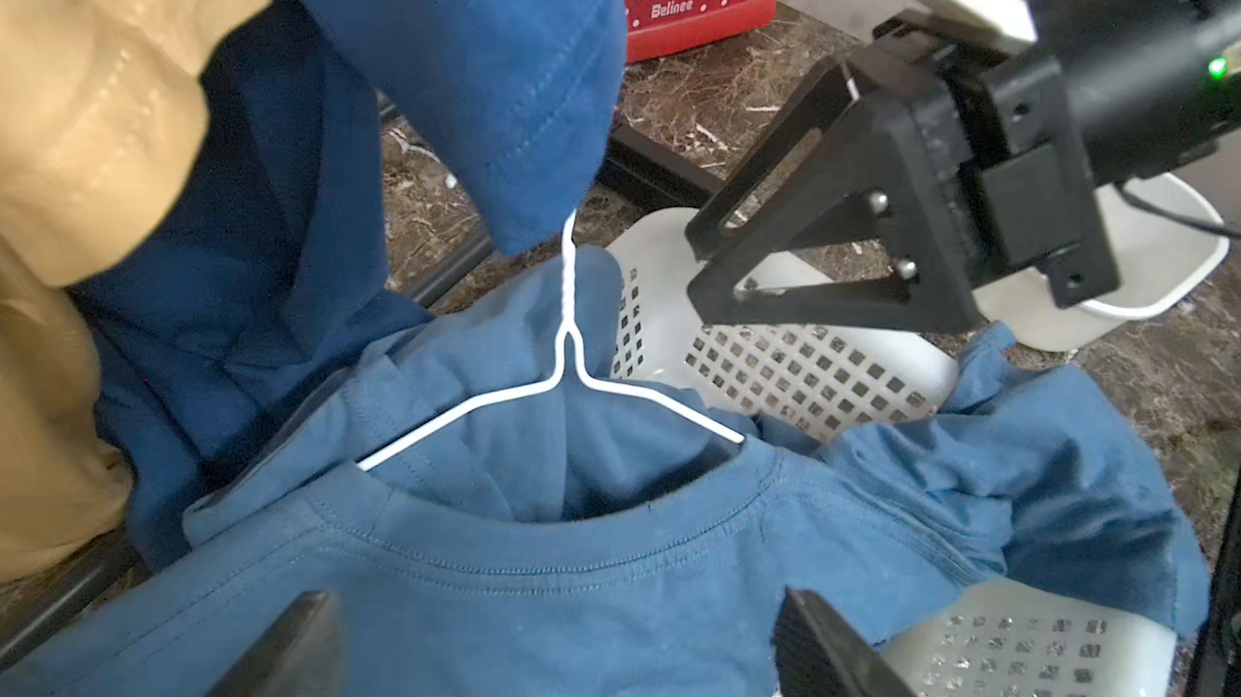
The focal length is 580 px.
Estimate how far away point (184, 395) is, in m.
0.298
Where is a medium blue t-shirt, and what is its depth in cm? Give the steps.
Position in the image: (562, 564)
Opposite edges: (51, 641), (1100, 394)
Apparent span = √((1100 − 51)² + (641 − 394)²) = 1078 px
True span ≈ 40.3 cm
Depth = focal length × true span / apparent span = 580 × 40.3 / 1078 = 21.7 cm
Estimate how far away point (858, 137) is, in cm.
15.2
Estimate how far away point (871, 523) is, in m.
0.250
